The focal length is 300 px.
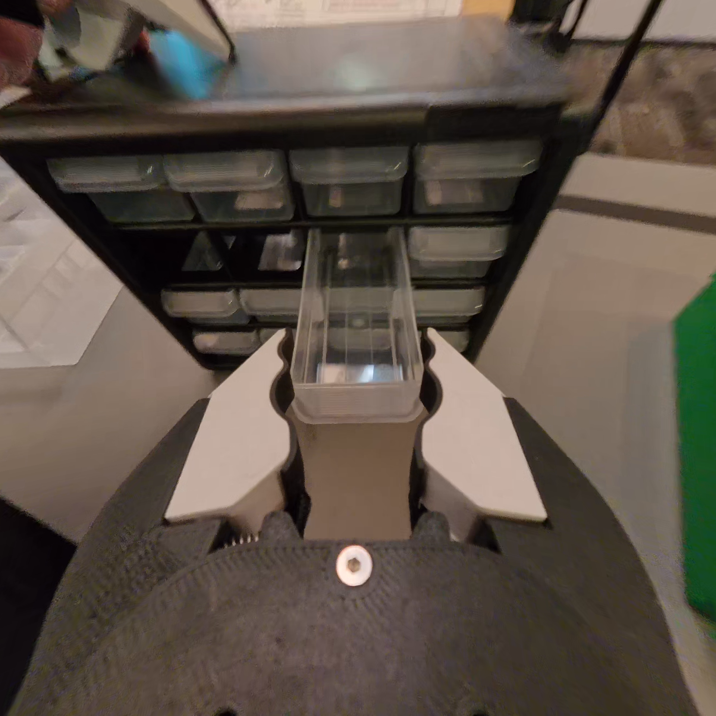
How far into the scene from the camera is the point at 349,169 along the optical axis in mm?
141

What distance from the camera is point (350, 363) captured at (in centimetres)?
15.5

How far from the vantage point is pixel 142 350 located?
0.33 m

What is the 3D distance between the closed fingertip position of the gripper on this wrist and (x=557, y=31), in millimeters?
2108

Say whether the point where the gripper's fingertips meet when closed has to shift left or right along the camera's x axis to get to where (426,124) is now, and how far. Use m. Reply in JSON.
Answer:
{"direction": "right", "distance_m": 0.027}

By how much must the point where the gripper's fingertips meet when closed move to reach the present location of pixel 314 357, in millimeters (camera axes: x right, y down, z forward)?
(-23, 15, 3)

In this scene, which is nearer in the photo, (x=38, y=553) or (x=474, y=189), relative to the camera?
(x=474, y=189)

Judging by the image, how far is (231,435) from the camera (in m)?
0.08

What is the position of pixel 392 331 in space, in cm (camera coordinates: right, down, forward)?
(1.9, -1.4, 16.3)

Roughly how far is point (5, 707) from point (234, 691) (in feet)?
1.00

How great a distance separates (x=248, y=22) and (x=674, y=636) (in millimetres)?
645

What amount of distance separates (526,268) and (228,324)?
0.35m

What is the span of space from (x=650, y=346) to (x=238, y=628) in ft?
1.32

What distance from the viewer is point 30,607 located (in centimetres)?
21.3

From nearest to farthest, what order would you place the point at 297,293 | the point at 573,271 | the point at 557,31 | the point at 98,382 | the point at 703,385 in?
the point at 297,293, the point at 703,385, the point at 98,382, the point at 573,271, the point at 557,31

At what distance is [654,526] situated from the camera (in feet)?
0.71

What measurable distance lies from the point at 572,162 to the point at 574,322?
236mm

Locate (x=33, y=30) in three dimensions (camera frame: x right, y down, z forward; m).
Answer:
(-0.177, -0.179, 0.164)

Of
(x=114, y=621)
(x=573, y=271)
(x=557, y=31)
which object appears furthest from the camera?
(x=557, y=31)

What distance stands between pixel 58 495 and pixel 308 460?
0.21 metres

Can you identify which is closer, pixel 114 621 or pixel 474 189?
pixel 114 621

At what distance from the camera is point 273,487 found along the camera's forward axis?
68 millimetres

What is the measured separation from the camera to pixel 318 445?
0.858 ft

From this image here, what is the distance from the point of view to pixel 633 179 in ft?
1.52

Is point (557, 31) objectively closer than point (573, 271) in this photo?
No

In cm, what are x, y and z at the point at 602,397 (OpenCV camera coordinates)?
(22.1, 3.6, 27.2)

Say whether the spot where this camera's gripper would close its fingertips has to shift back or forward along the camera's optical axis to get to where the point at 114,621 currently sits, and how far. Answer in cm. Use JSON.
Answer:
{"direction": "back", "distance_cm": 10.6}
